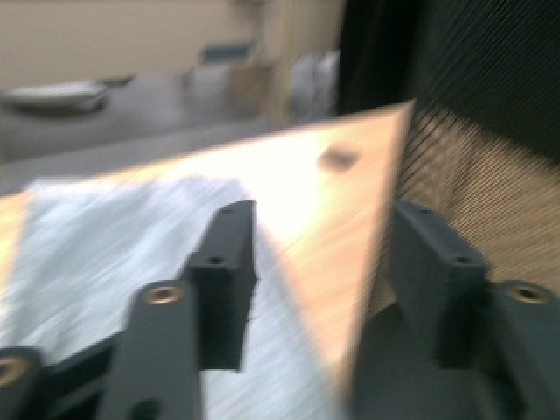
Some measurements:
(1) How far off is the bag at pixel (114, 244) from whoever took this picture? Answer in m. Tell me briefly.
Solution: The bag at pixel (114, 244) appears at a camera distance of 0.347 meters.
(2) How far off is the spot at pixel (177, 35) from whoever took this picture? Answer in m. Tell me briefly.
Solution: The spot at pixel (177, 35) appears at a camera distance of 1.362 meters.
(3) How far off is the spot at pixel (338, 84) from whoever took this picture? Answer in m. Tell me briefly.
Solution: The spot at pixel (338, 84) appears at a camera distance of 1.564 meters.
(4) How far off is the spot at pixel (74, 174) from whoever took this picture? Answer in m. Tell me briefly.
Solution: The spot at pixel (74, 174) appears at a camera distance of 1.408 meters.
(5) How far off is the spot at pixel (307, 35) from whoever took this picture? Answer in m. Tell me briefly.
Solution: The spot at pixel (307, 35) appears at a camera distance of 1.601 meters.
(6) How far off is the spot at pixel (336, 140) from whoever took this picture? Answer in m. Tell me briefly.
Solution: The spot at pixel (336, 140) appears at a camera distance of 0.543 meters.
